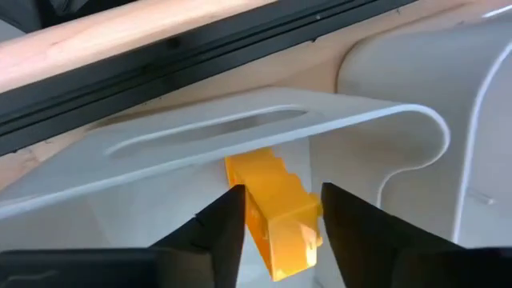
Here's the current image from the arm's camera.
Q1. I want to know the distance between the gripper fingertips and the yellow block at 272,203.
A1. 1.3 centimeters

